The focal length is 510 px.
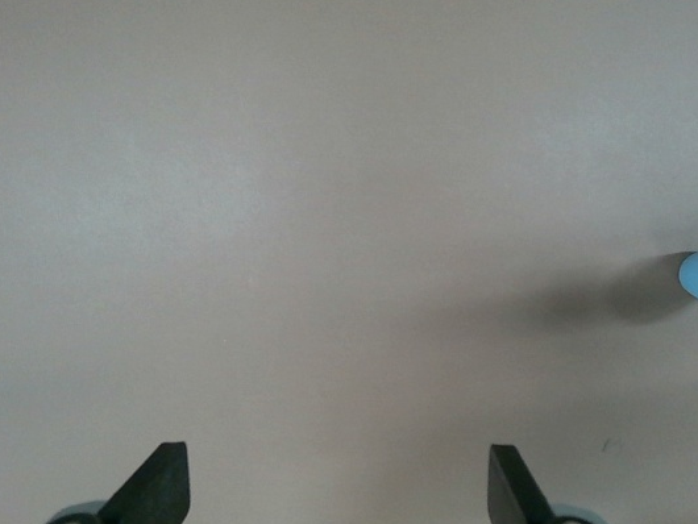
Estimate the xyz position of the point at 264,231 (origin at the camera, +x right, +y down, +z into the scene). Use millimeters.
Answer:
(-99, -36, 604)

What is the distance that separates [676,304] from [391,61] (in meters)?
0.458

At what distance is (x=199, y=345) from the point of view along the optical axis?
61.6 cm

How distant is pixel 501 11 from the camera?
582 mm

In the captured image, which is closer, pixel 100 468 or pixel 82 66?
pixel 82 66

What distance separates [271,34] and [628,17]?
0.411 meters

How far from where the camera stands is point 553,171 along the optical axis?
0.600m

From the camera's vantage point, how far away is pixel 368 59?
0.587 meters

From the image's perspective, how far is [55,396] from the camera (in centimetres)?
62.0

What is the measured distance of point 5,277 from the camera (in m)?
0.606

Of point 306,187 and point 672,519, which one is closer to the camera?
point 306,187

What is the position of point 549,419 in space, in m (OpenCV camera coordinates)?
(0.255, 0.200, 0.627)

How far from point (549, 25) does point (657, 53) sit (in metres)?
0.133

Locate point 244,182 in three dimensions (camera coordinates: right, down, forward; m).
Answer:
(-0.120, -0.091, 0.598)

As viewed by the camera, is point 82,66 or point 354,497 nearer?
point 82,66

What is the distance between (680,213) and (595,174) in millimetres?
119

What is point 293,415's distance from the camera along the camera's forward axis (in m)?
0.625

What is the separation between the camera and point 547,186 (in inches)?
23.67

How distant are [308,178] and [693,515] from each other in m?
0.666

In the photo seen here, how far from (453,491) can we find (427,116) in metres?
0.466

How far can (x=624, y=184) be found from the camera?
23.69 inches
